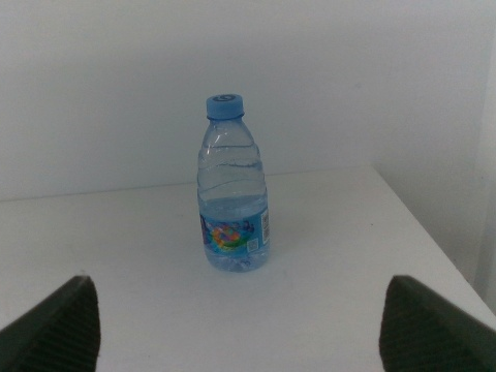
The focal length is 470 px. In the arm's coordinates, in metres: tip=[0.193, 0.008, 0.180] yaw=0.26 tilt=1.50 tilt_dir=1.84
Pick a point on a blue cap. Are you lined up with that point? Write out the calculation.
Blue cap: pixel (223, 103)
Where the gripper would land if lowered vertically: below the picture
Error right in the picture ~ -0.003 m
Error up in the picture ~ 0.291 m
Picture right, in the arm's axes = (cos(yaw), sin(yaw)) = (cos(0.26), sin(0.26)) = (0.966, 0.257)
Picture up, in the arm's axes = (-sin(yaw), cos(yaw)) = (-0.257, 0.966)
Move = error right * picture right + error up * picture up = -0.003 * (0.966, 0.257) + 0.291 * (-0.257, 0.966) = (-0.078, 0.280) m
Target = tip + move = (0.193, 0.008) + (-0.078, 0.280) = (0.115, 0.288) m
Distance to move = sqrt((-0.078)**2 + 0.280**2) = 0.291 m
Lined up (within 0.02 m)? 0.291 >= 0.02, so no
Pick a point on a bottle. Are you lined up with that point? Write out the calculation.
Bottle: pixel (230, 172)
Where the gripper would land if lowered vertically: below the picture
Error right in the picture ~ 0.000 m
Error up in the picture ~ 0.279 m
Picture right, in the arm's axes = (cos(yaw), sin(yaw)) = (cos(0.26), sin(0.26)) = (0.966, 0.257)
Picture up, in the arm's axes = (-sin(yaw), cos(yaw)) = (-0.257, 0.966)
Move = error right * picture right + error up * picture up = 0.000 * (0.966, 0.257) + 0.279 * (-0.257, 0.966) = (-0.072, 0.270) m
Target = tip + move = (0.193, 0.008) + (-0.072, 0.270) = (0.121, 0.278) m
Distance to move = sqrt((-0.072)**2 + 0.270**2) = 0.279 m
Lined up (within 0.02 m)? 0.279 >= 0.02, so no
